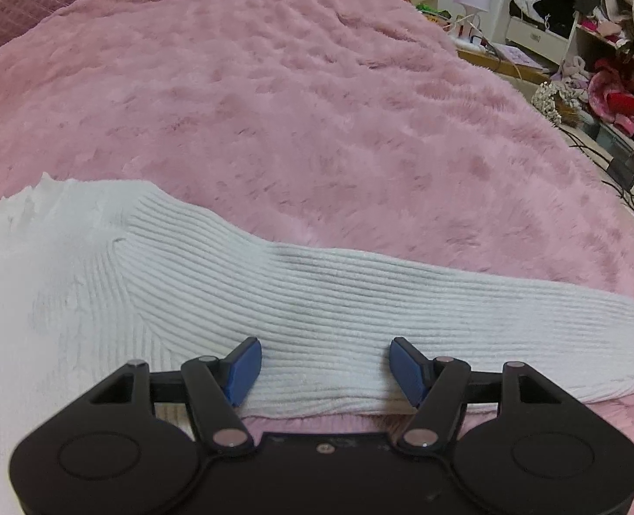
* **camera range to the white sweater at 56,278:** 16 cm.
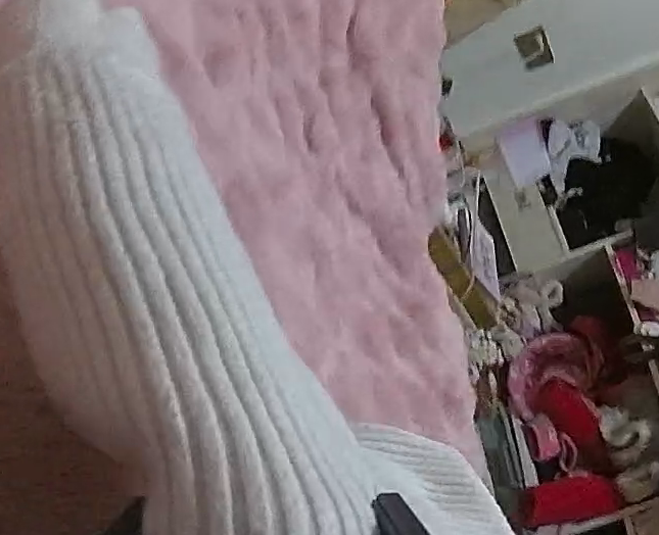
* **camera range to the white ribbed knit garment at 145,297:** 14 cm.
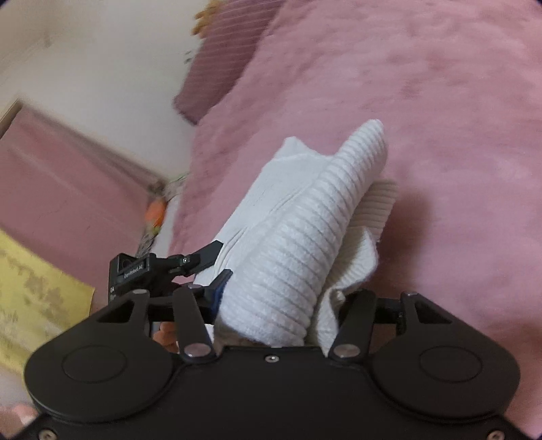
* **camera range to the mauve pillow at 220,68:** 129 cm.
